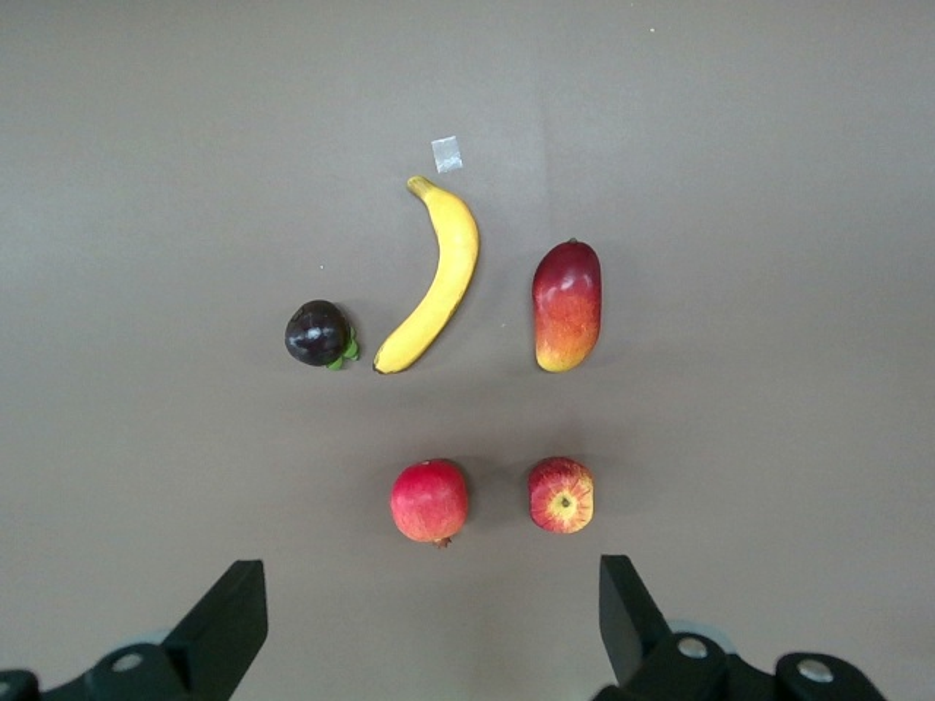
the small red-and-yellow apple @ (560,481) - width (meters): 0.060
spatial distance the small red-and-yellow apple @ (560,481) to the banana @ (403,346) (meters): 0.195
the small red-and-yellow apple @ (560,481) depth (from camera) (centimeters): 53.5
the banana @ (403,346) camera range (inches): 21.2
